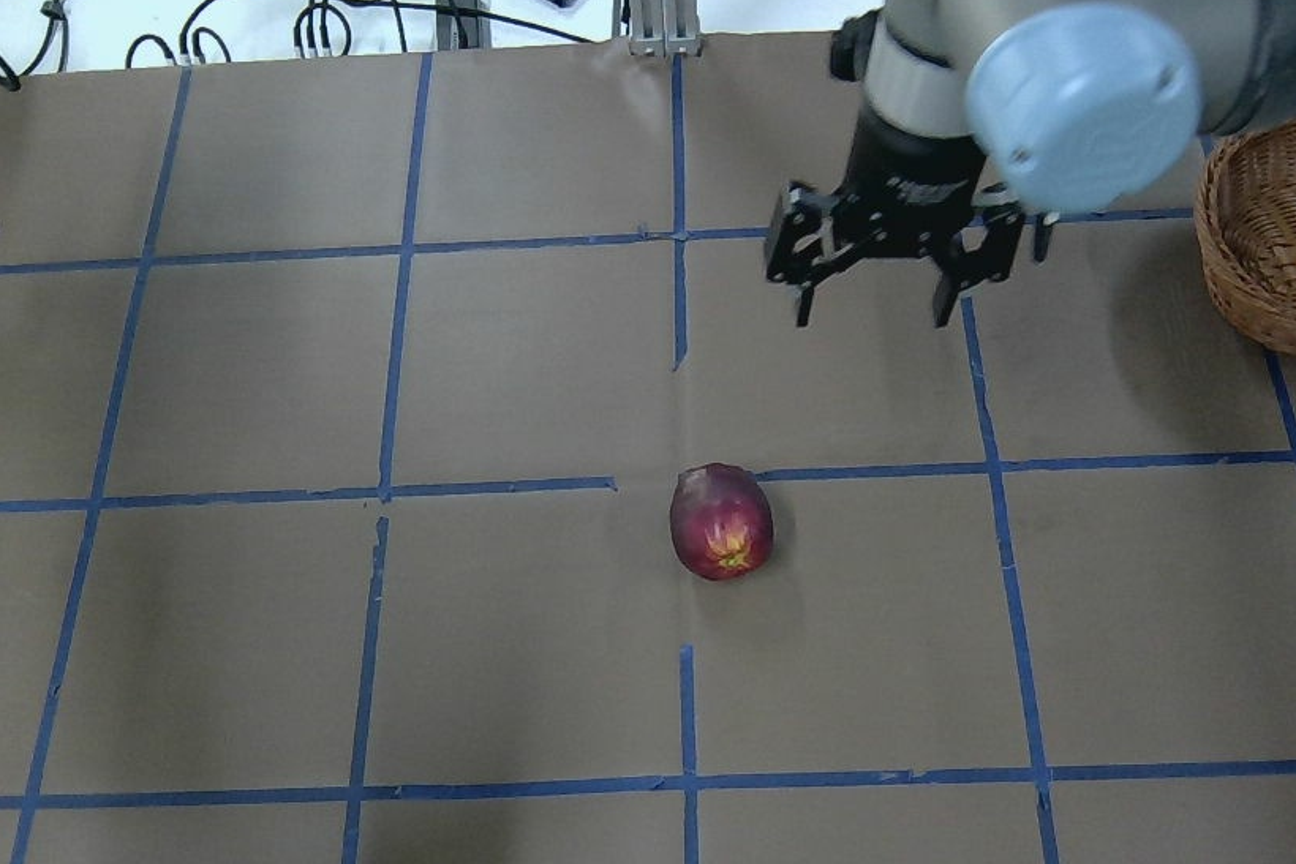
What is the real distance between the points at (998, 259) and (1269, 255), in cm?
39.5
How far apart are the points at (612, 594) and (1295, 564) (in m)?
0.52
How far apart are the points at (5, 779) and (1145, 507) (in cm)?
88.2
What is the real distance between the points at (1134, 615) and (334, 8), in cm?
98.9
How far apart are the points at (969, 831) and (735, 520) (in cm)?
26.9
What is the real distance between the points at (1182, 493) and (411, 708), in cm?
61.4
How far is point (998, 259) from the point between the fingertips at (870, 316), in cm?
9.3
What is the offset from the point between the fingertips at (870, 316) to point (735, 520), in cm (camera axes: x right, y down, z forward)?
-8.5, 13.6, 6.0
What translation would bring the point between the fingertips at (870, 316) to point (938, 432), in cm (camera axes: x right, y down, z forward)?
8.5, 6.7, 16.1
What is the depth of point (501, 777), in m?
0.80
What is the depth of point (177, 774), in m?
0.81
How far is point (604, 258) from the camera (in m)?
0.98
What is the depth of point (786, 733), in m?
0.80
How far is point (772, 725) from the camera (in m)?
0.80
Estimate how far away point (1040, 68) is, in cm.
40.8
